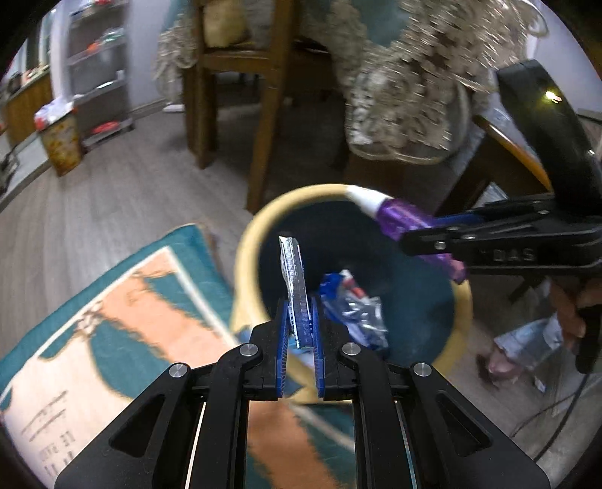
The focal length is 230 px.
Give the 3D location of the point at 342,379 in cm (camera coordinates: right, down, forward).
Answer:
(1.3, 4.3, 6.6)

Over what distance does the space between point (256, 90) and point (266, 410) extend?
5.600 feet

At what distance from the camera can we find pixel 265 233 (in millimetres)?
234

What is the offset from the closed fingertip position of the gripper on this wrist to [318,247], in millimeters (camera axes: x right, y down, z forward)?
(25, -36, 213)

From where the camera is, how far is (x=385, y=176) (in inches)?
13.25

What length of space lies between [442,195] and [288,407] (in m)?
1.016

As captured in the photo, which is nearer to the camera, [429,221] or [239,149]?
[429,221]

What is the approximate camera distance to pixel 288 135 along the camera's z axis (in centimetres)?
94.7

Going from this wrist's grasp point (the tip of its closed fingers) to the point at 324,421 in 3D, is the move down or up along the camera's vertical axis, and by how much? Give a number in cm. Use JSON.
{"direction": "down", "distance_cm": 10.7}

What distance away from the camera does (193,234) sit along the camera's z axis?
0.267 metres

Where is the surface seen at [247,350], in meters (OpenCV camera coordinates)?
(-0.020, 0.037, 0.078)

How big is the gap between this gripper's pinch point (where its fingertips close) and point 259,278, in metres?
0.086

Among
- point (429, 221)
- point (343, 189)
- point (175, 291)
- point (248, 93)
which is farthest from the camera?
point (248, 93)

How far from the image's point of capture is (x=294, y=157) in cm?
83.1

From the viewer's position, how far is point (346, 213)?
312 mm

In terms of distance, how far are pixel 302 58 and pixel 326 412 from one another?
1.761ft

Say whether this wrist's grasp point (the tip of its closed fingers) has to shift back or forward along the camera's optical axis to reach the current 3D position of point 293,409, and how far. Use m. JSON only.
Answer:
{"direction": "forward", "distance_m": 0.024}

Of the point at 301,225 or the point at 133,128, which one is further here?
the point at 133,128

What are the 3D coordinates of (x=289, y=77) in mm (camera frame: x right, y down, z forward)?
(-25, -327, 354)

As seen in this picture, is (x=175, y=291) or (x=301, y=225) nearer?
(x=175, y=291)

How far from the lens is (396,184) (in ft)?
1.111

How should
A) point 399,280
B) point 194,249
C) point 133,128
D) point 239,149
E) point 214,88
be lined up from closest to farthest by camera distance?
point 194,249 < point 399,280 < point 214,88 < point 239,149 < point 133,128

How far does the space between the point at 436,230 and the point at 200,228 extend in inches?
10.74

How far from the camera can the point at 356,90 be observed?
297 mm

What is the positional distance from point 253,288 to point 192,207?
0.510 m

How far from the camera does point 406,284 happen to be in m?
0.321

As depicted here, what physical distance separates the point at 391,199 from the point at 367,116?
0.193 meters
